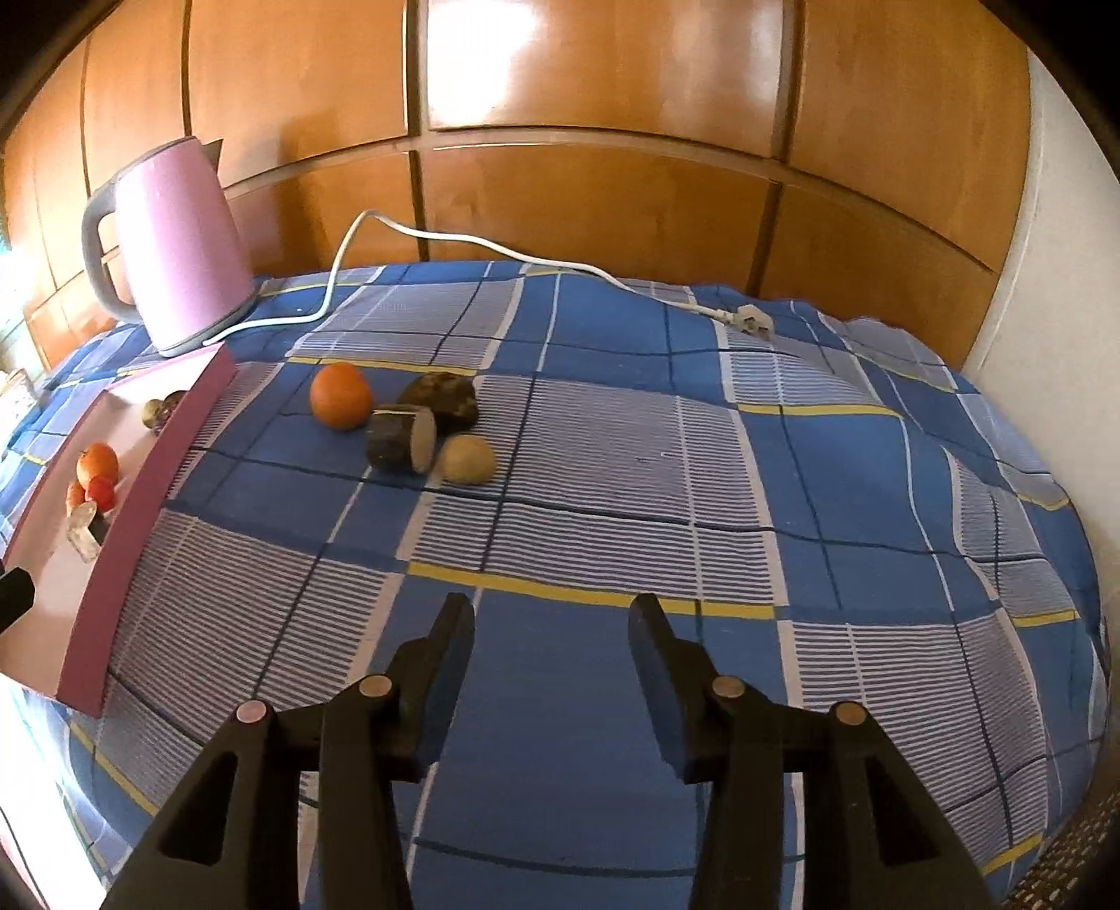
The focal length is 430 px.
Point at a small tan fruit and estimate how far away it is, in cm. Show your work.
Pixel: (467, 459)
Edge pixels: (437, 460), (495, 460)
Size in the image = 495 - 437 = 58 px
Physical size ≈ 2.9 cm
Distance from the camera = focal length · physical size / size in the image = 430 · 2.9 / 58 = 21.5 cm
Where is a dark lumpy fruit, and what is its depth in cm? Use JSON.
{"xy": [442, 397], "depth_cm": 23.4}
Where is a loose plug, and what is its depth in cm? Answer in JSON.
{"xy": [750, 319], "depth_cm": 32.9}
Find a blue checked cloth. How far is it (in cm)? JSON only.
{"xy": [701, 491], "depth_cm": 22.2}
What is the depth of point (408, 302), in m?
0.365
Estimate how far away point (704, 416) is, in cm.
26.5
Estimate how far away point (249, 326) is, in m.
0.336
